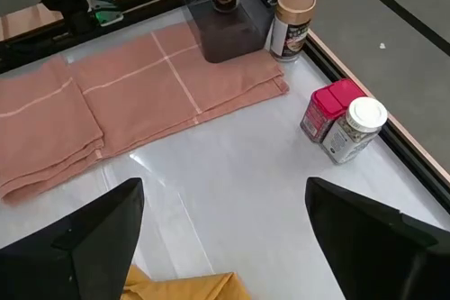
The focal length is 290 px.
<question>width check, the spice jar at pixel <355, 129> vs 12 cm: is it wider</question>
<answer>Nope</answer>
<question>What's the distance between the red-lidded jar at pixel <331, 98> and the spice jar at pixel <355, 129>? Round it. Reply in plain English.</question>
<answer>The red-lidded jar at pixel <331, 98> and the spice jar at pixel <355, 129> are 6 cm apart.</answer>
